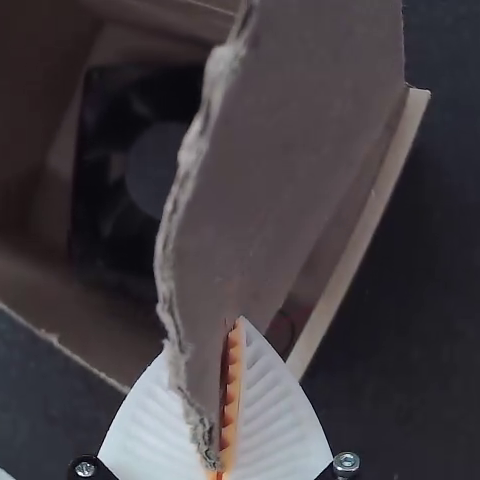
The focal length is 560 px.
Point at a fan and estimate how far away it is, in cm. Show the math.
Location: (138, 107)
Opposite edges: (117, 289), (145, 66)
Apparent span = sqrt((145 - 117)^2 + (289 - 66)^2) = 225 px
Physical span ≈ 10.2 cm
Distance from the camera = focal length * physical span / apparent span = 560 * 10.2 / 225 = 25.4 cm
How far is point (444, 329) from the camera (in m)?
0.223
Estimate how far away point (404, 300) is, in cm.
22.8
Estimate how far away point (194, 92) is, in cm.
23.2
